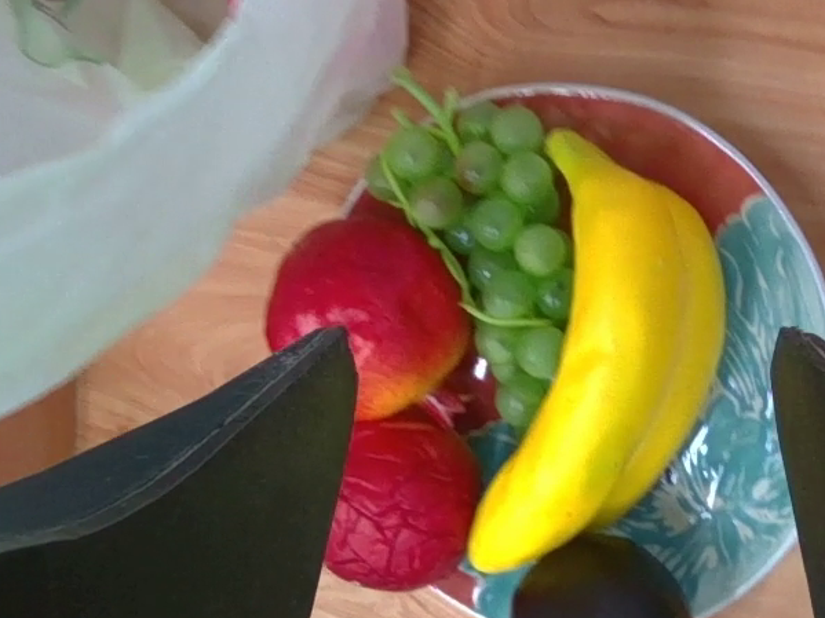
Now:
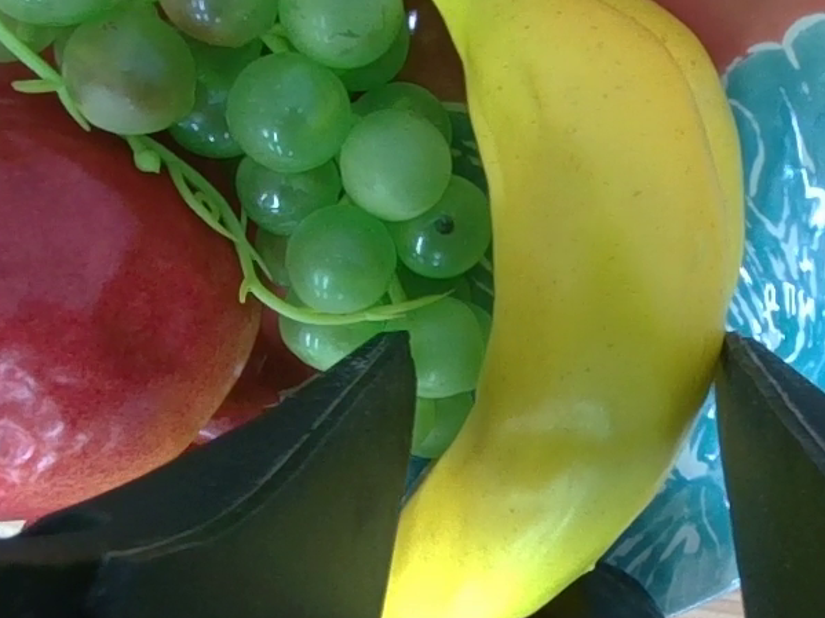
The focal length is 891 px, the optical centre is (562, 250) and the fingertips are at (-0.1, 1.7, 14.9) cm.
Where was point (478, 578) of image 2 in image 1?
[544, 468]
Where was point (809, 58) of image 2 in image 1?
[753, 221]
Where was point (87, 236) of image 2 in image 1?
[403, 265]
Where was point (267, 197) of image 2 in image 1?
[481, 272]
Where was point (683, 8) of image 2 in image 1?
[691, 197]
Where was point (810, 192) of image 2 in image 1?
[766, 301]
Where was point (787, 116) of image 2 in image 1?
[748, 255]
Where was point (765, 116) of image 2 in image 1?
[738, 256]
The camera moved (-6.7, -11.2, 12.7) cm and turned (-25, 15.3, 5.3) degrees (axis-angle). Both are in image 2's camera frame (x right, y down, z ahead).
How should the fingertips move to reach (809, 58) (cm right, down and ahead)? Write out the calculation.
Match in image 1: (753, 221)
Lens distortion: small
Corrected for the turn = (753, 221) rotated by (25, -15.3, -5.3) degrees = (493, -206)
Disparity in x = 493 - 809 = -316 px
Pixels from centre = 493 - 562 = -69 px
Depth = (focal length * move right - pixels from centre * move ahead) / disparity = (891 * (-6.7) - (-69) * 12.7) / (-316) = (-5969.7 - (-876.3)) / (-316) = -5093.4 / (-316) = 16.1 cm
Right of the camera = (x - centre x) * depth / focal length = (809 - 562) * 16.1 / 891 = 4.5 cm
Down from the camera = (y - centre y) * depth / focal length = (58 - 250) * 16.1 / 891 = -3.5 cm
Offset = (right, down, depth) - fingertips = (4.5, -3.5, 16.1) - (-0.1, 1.7, 14.9) = (4.6, -5.2, 1.2) cm
Between the fingers? no
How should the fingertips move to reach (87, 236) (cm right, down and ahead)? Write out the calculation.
Match in image 1: (403, 265)
Lens distortion: small
Corrected for the turn = (403, 265) rotated by (25, -15.3, -5.3) degrees = (88, -137)
Disparity in y = -137 - 236 = -373 px
Pixels from centre = -137 - 250 = -387 px
Depth = (focal length * move down - pixels from centre * move ahead) / disparity = (891 * (-11.2) - (-387) * 12.7) / (-373) = (-9979.2 - (-4914.9)) / (-373) = -5064.3 / (-373) = 13.6 cm
Right of the camera = (x - centre x) * depth / focal length = (87 - 562) * 13.6 / 891 = -7.3 cm
Down from the camera = (y - centre y) * depth / focal length = (236 - 250) * 13.6 / 891 = -0.2 cm
Offset = (right, down, depth) - fingertips = (-7.3, -0.2, 13.6) - (-0.1, 1.7, 14.9) = (-7.2, -1.9, -1.3) cm
Between the fingers? no
